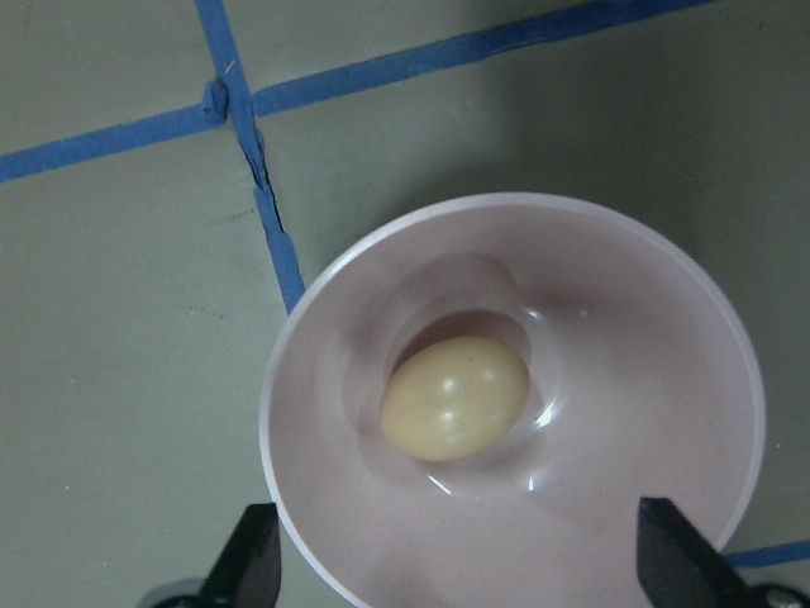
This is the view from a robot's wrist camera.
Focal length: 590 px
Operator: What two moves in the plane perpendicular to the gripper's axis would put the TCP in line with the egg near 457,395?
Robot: Right by 0.4 centimetres and up by 2.1 centimetres.
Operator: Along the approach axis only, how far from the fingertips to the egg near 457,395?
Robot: 4.9 centimetres.
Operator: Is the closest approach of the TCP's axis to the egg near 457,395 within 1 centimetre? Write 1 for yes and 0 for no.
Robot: 0
